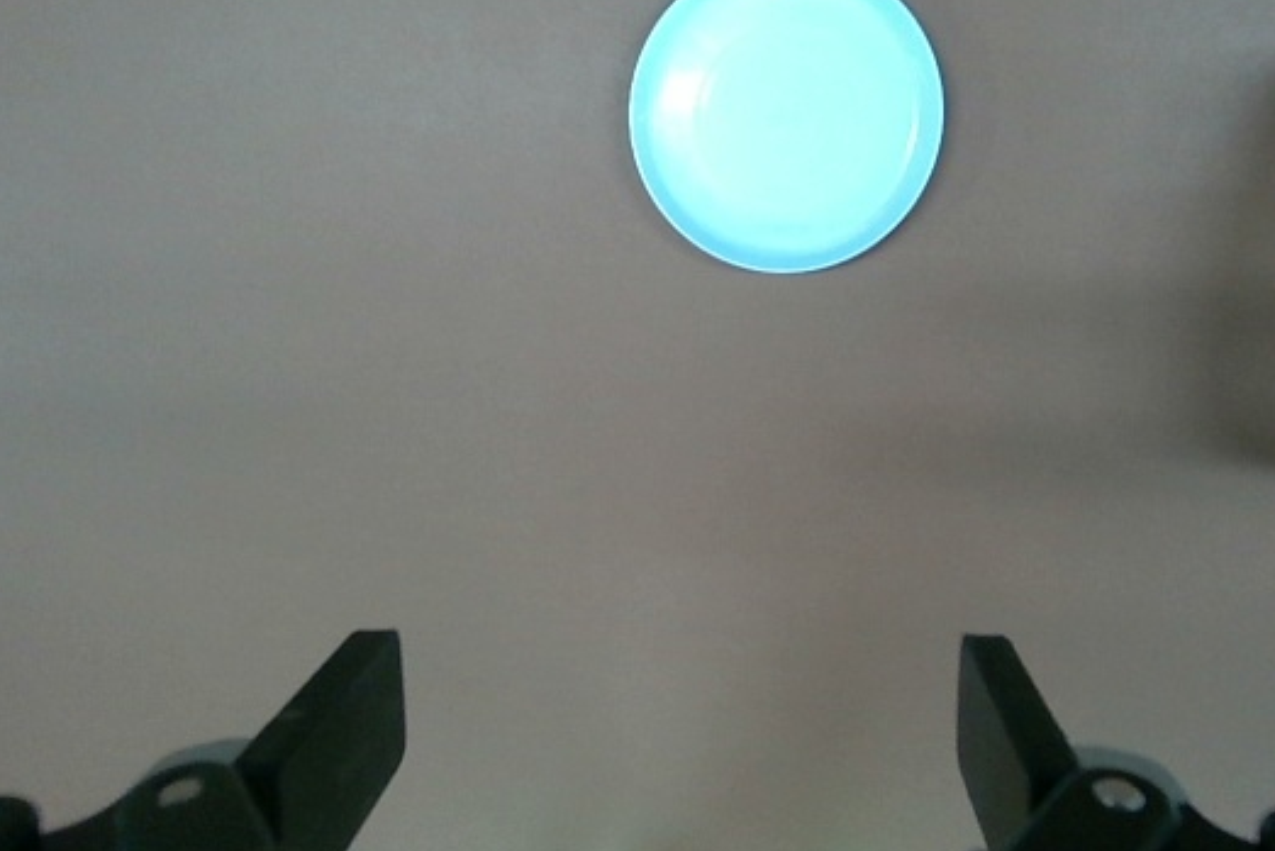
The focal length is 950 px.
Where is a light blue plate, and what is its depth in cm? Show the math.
Location: (788, 86)
Edges: (630, 113), (942, 113)
Size in the image = 942 - 630 = 312 px
Actual size ~ 18.5 cm
Distance = focal length * actual size / size in the image = 950 * 18.5 / 312 = 56.3 cm
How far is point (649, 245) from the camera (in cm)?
59.5
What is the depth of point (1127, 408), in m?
0.592
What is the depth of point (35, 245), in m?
0.622
